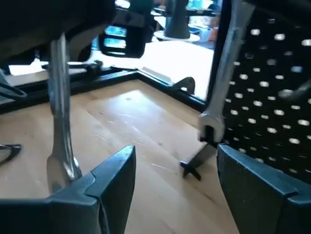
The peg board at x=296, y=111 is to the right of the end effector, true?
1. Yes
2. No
1
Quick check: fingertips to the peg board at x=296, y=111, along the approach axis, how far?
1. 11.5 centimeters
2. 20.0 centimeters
1
